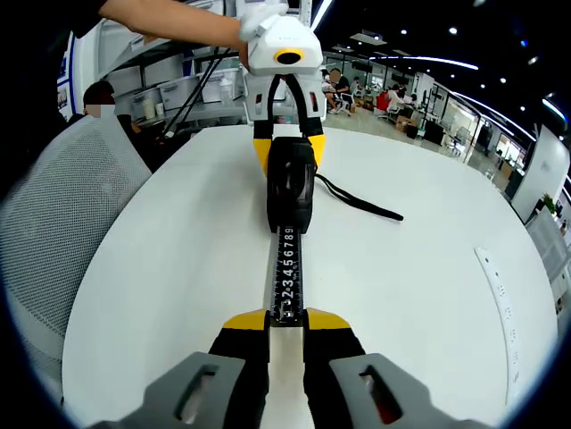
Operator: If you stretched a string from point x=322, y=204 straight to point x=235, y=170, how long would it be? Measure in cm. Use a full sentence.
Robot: Taking depth into account, point x=322, y=204 and point x=235, y=170 are 15.5 cm apart.
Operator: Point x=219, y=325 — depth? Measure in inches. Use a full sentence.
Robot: The range from the camera to point x=219, y=325 is 5.0 in.
